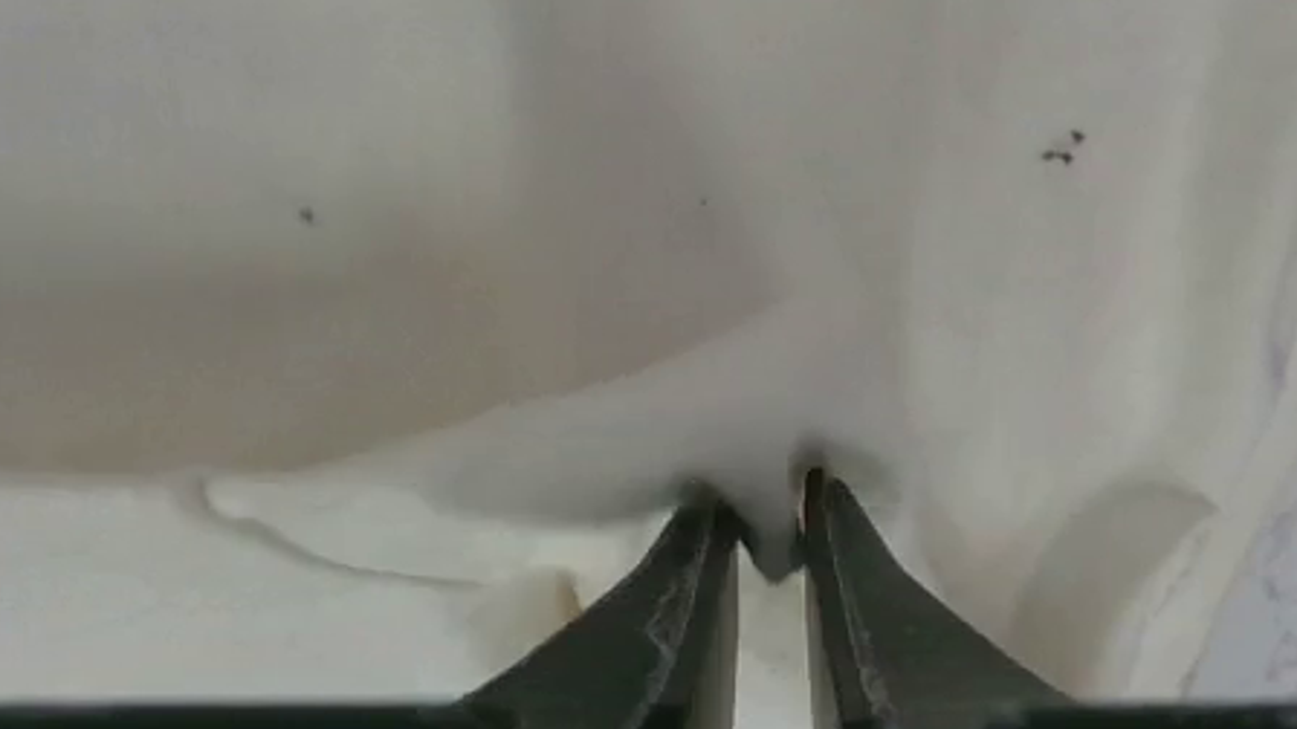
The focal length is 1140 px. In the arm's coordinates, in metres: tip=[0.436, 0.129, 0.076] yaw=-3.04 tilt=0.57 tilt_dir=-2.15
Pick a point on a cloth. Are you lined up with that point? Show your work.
Cloth: at (470, 99)
Going straight down, the gripper lands at: (676, 382)
Gap right in the image ≈ -0.026 m
Gap up in the image ≈ 0.045 m
Image right, in the arm's axes = (cos(yaw), sin(yaw)) = (cos(-3.04), sin(-3.04)) = (-0.995, -0.101)
Image up, in the arm's axes = (-sin(yaw), cos(yaw)) = (0.101, -0.995)
Move = gap right × image right + gap up × image up = -0.026 × (-0.995, -0.101) + 0.045 × (0.101, -0.995) = (0.030, -0.042) m
New position = tip + move = (0.436, 0.129) + (0.030, -0.042) = (0.466, 0.087) m
Length of the move = √(0.030² + (-0.042)²) = 0.052 m
Lined up (within 0.02 m)? 0.052 ≥ 0.02, so no
